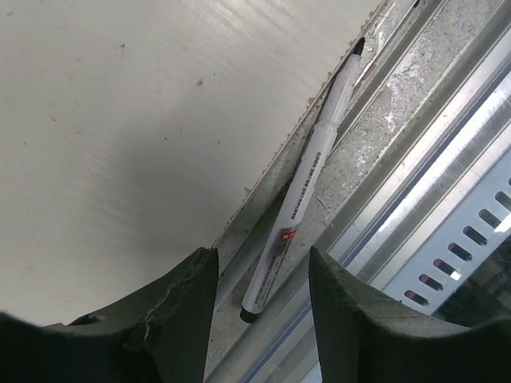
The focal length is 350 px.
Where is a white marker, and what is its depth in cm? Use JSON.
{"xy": [325, 132], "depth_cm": 14.0}
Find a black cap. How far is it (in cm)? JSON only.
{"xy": [246, 316], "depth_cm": 17.0}
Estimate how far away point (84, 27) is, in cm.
11.8
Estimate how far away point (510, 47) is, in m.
0.142
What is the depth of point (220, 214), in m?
0.152
